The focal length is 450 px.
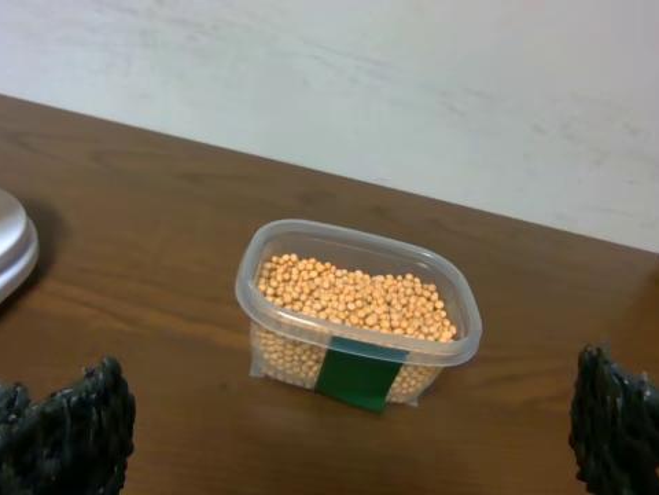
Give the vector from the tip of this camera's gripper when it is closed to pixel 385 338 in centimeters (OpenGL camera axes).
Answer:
(2.9, -1.8, -16.0)

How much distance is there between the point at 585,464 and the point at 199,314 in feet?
0.959

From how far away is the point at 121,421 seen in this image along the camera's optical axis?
0.093 m

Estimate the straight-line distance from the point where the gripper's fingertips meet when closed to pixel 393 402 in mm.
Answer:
225

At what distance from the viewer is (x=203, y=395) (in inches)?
11.01

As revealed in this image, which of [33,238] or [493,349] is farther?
[493,349]

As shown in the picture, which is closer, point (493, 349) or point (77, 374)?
point (77, 374)

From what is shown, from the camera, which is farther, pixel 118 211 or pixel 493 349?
pixel 118 211

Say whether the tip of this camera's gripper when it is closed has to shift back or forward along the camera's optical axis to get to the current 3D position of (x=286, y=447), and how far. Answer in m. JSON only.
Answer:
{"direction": "forward", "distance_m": 0.166}

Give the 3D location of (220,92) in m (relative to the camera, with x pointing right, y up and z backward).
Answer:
(-0.139, 0.197, -0.571)

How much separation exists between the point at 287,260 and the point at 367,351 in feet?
0.337

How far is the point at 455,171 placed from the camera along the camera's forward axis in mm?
614

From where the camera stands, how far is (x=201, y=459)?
245 mm

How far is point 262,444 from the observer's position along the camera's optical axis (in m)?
0.260

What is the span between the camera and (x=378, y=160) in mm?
609

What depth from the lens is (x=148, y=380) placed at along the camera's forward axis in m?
0.280

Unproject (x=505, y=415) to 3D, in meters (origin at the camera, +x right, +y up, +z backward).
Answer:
(0.126, -0.120, -0.313)

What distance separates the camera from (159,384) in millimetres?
280

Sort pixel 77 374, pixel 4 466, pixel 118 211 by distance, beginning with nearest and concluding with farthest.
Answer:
1. pixel 4 466
2. pixel 77 374
3. pixel 118 211

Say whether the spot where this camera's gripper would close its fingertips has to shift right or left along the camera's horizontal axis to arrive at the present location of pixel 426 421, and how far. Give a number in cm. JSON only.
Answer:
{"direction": "right", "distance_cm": 6.2}

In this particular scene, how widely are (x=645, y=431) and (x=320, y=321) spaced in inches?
7.67

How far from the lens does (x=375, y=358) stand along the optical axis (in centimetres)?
25.5

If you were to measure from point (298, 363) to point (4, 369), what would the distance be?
17.3 centimetres

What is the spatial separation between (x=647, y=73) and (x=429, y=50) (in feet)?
0.916

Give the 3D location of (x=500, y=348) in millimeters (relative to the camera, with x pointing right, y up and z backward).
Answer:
(145, -85, -372)

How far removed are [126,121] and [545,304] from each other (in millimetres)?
556

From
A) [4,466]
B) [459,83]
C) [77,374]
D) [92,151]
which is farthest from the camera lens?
[459,83]
